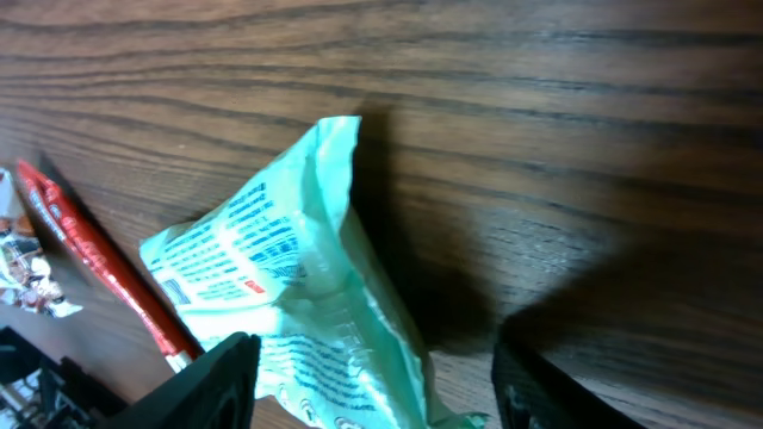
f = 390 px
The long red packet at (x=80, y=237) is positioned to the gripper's left.
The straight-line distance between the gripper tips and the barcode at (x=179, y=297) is 0.09 meters.
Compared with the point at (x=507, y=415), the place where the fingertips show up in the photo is higher.
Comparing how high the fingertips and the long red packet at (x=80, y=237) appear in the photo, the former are lower.
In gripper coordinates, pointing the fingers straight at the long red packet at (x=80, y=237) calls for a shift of 0.15 meters left and 0.02 meters down.
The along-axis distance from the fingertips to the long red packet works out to 0.10 meters.
